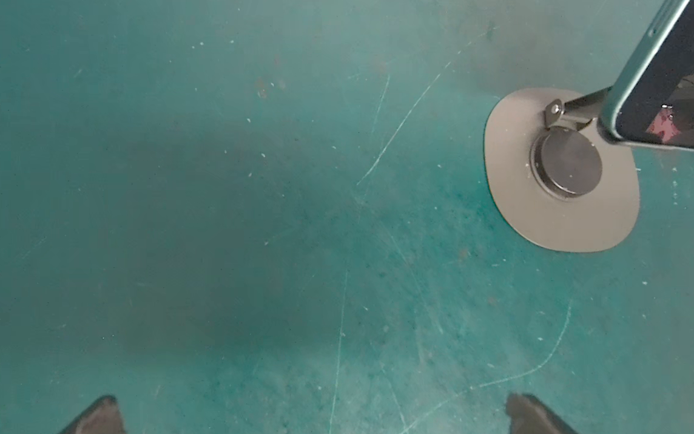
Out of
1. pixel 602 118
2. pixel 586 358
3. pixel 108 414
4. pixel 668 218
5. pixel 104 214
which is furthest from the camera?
pixel 668 218

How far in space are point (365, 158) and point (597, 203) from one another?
0.120m

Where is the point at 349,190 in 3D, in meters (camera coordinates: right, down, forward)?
(0.000, -0.012, 0.197)

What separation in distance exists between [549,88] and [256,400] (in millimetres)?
210

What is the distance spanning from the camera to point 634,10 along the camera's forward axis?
253 millimetres

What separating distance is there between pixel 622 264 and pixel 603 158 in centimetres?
5.1

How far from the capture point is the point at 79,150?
6.97 inches

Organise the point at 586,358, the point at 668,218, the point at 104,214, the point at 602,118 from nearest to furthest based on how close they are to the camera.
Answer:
1. the point at 602,118
2. the point at 104,214
3. the point at 586,358
4. the point at 668,218

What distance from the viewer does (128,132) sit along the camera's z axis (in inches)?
7.20

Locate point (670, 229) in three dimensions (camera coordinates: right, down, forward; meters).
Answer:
(0.164, 0.005, 0.223)

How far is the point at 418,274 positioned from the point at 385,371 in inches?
1.69

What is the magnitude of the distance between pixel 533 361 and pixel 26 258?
226 millimetres

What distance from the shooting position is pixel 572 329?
0.663 feet

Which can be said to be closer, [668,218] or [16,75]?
[16,75]

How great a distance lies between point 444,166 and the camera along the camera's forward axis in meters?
0.209

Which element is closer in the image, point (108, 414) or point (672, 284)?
point (108, 414)

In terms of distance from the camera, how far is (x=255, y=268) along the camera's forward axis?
181mm

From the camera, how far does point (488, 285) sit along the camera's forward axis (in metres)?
0.199

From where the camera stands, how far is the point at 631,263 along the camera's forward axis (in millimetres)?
215

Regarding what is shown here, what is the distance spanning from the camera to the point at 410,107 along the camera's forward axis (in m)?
0.212

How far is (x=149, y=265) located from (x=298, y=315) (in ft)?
0.223

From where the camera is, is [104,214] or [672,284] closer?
[104,214]

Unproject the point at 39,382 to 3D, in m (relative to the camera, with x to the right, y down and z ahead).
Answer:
(-0.122, 0.061, 0.156)
